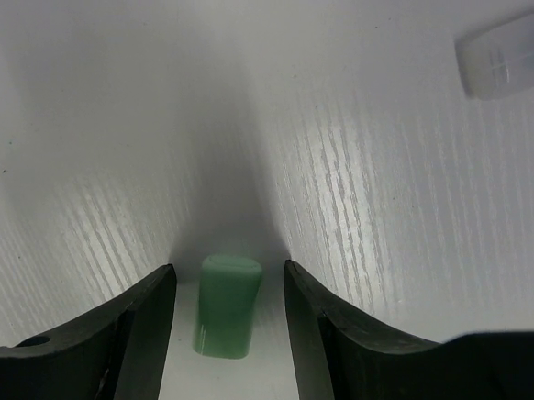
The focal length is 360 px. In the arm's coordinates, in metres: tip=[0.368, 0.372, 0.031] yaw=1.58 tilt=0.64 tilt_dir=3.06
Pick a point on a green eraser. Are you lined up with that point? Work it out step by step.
Green eraser: pixel (231, 279)
Going straight down, the gripper lands at: (229, 269)
Gap right in the image ~ 0.000 m
Gap up in the image ~ 0.002 m
Image right, in the arm's axes = (cos(yaw), sin(yaw)) = (cos(1.58), sin(1.58)) = (-0.009, 1.000)
Image up, in the arm's axes = (-sin(yaw), cos(yaw)) = (-1.000, -0.009)
Move = gap right * image right + gap up * image up = 0.000 * (-0.009, 1.000) + 0.002 * (-1.000, -0.009) = (-0.002, 0.000) m
Goal = tip + move = (0.368, 0.372) + (-0.002, 0.000) = (0.366, 0.372) m
Distance to move = sqrt((-0.002)**2 + 0.000**2) = 0.002 m
Lined up (within 0.02 m)? 0.002 < 0.02, so yes
